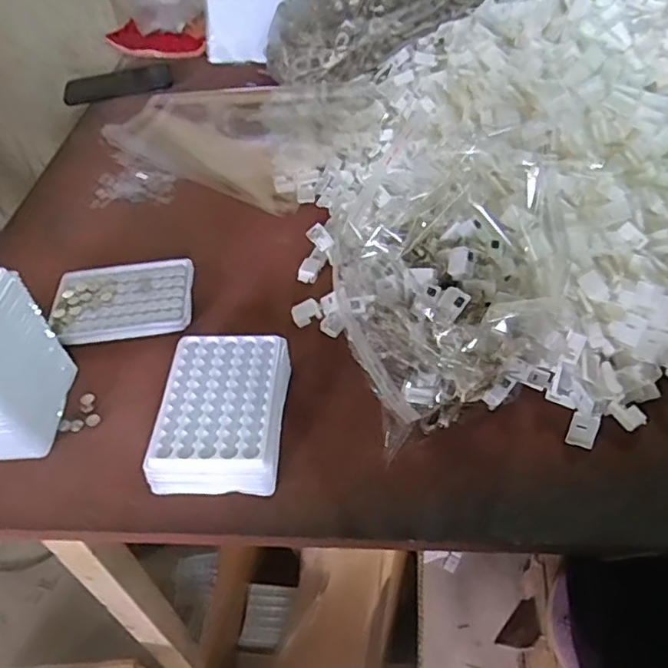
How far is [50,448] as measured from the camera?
474mm

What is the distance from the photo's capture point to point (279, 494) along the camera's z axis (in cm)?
44.1

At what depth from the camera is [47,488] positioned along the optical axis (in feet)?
1.449

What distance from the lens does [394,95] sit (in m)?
0.719

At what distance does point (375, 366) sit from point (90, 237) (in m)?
0.405

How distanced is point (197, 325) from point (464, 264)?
0.255m

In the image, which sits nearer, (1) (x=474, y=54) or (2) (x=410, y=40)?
(1) (x=474, y=54)

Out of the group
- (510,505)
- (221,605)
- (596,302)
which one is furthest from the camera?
(221,605)

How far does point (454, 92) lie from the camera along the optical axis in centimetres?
64.0

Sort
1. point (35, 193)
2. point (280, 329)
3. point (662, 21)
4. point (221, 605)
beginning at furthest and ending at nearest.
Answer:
point (221, 605) > point (35, 193) > point (662, 21) > point (280, 329)

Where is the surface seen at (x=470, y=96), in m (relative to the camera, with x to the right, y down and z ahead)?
(0.147, -0.256, 0.640)

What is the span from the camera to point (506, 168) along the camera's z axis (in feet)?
1.906

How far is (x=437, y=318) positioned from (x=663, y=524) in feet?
0.701

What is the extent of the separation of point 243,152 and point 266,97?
11.0 centimetres

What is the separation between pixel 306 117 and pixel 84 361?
43.3 cm

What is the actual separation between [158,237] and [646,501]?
1.729ft

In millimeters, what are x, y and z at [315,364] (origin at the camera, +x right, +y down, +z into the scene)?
(-17, 27, 527)

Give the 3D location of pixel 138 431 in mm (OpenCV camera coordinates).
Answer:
(-158, 78, 479)

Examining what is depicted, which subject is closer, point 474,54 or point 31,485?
point 31,485

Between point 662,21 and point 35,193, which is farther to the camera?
point 35,193

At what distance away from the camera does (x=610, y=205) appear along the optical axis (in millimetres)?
510

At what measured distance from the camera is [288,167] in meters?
0.726

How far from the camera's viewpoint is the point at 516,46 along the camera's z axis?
2.155 feet
